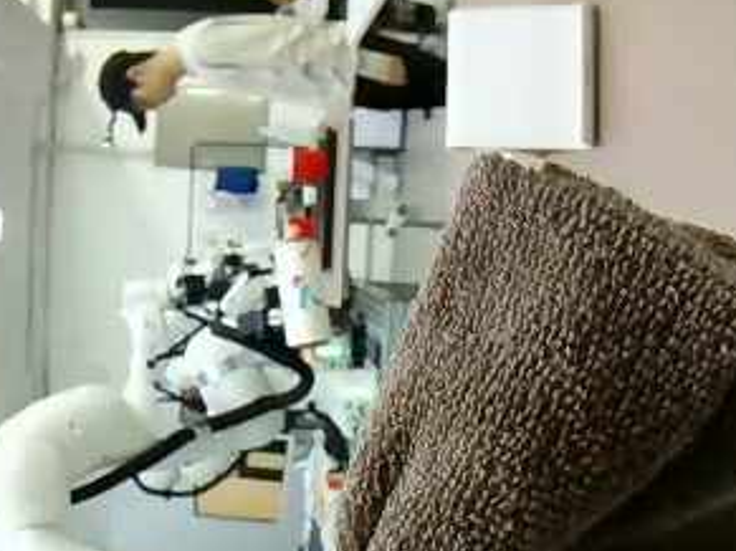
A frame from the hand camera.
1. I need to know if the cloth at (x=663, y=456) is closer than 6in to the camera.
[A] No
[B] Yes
B
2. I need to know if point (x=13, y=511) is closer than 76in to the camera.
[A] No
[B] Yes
B
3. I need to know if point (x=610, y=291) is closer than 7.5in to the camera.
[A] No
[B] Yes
B
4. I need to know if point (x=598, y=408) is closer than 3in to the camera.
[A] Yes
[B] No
B
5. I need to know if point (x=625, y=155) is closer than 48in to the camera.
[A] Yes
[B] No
A
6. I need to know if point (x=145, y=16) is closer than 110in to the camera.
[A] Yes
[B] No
B
